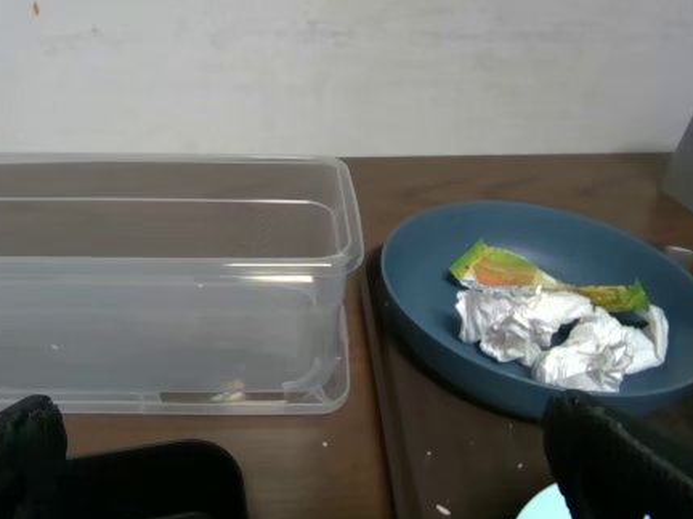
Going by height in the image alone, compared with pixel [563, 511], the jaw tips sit higher.
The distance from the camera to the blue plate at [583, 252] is 393 millimetres.
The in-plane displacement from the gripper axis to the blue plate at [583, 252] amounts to 214 millimetres right and 112 millimetres down.
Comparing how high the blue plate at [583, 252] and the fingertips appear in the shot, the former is higher.
